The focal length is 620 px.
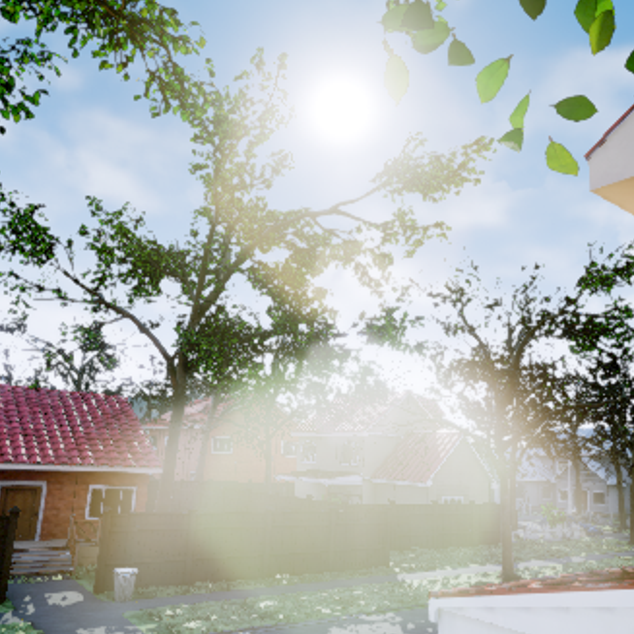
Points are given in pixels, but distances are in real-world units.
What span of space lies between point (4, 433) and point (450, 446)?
1012 inches

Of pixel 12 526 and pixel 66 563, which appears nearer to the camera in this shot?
pixel 12 526

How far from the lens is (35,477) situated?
24960mm

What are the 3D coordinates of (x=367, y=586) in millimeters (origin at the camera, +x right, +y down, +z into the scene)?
(1927, 10037, 22737)

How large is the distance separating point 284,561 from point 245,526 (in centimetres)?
226

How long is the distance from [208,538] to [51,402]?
11.8 metres

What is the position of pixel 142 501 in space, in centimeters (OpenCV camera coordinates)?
(-748, 804, 2722)

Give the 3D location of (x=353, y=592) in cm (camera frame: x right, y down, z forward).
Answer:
(134, 965, 2143)

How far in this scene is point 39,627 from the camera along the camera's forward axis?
1609cm

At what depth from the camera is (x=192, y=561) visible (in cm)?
2159

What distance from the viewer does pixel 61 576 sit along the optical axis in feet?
69.8

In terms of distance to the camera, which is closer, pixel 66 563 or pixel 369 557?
pixel 66 563

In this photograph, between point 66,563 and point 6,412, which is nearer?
point 66,563

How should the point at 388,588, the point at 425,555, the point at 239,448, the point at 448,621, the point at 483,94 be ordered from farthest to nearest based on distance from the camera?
1. the point at 239,448
2. the point at 425,555
3. the point at 388,588
4. the point at 448,621
5. the point at 483,94

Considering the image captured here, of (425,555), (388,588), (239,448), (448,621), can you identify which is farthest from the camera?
(239,448)

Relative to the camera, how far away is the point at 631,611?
3.34m

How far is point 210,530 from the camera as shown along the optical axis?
22123mm

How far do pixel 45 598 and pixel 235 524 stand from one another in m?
6.46

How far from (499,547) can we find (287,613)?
1929cm

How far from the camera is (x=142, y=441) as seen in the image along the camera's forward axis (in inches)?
1129

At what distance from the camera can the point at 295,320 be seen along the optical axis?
31.9 metres

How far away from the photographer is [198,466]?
49547mm

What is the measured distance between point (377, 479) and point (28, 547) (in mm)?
23617
